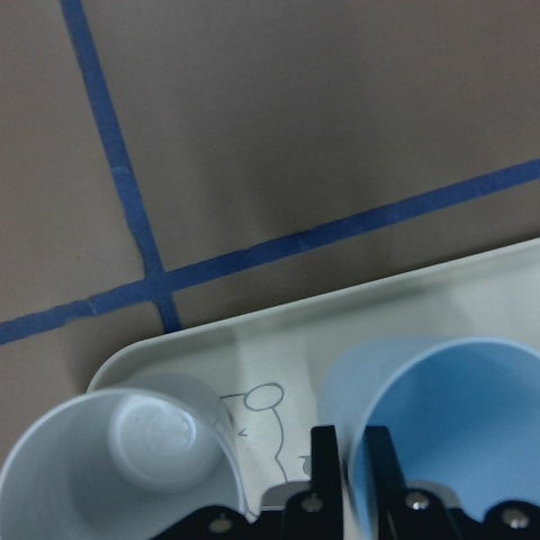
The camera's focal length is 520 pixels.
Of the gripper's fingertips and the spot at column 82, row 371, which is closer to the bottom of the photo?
The gripper's fingertips.

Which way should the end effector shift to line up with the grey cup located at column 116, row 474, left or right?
Left.

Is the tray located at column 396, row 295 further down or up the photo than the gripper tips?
Up.

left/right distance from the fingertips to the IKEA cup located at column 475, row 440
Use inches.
Right: 2.1 in.

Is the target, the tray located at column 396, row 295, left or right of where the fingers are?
Right.

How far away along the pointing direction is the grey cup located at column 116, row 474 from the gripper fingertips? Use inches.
About 2.2 in.

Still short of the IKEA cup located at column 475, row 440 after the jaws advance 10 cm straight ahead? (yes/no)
No.

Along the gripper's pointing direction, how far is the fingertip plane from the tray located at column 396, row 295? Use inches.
About 3.5 in.

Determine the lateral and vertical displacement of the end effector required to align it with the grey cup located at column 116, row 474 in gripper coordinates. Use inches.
Left: 3.7 in / down: 1.3 in.

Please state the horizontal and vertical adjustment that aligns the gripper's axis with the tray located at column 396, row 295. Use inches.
Right: 1.1 in / up: 1.5 in.

